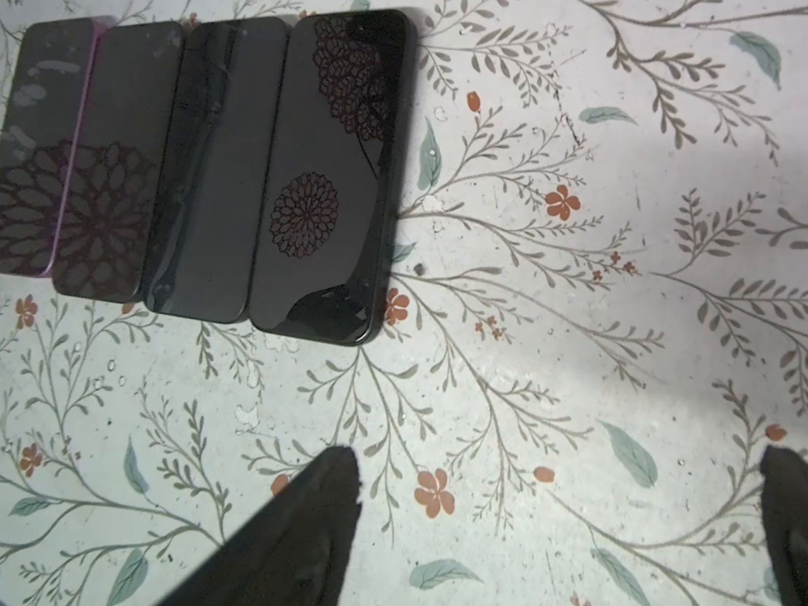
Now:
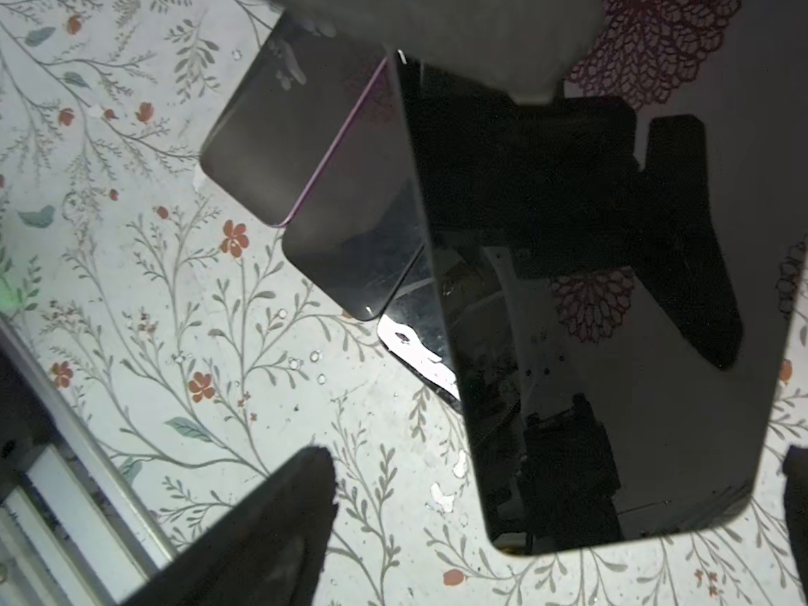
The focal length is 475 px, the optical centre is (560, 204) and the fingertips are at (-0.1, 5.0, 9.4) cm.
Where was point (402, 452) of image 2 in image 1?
[202, 398]
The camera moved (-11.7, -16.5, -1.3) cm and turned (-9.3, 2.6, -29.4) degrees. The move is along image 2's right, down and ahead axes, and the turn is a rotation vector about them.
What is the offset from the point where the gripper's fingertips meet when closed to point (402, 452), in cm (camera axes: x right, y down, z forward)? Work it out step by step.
Match in image 1: (202, 398)
Lens distortion: small
Without the rotation = (202, 398) rotated by (9.3, -2.6, 29.4) degrees = (144, 117)
Parallax in y = 117 - 452 = -335 px
Pixels from centre = 117 - 204 = -87 px
Depth = (focal length * move down - pixels from centre * move ahead) / parallax = (475 * (-16.5) - (-87) * (-1.3)) / (-335) = (-7837.5 - 113.1) / (-335) = -7950.6 / (-335) = 23.7 cm
Right of the camera: about -7.9 cm
Down from the camera: about 11.6 cm
Offset = (right, down, depth) - fingertips = (-7.9, 11.6, 23.7) - (-0.1, 5.0, 9.4) = (-7.8, 6.6, 14.3) cm
Would closing now pinch that exact spot? no
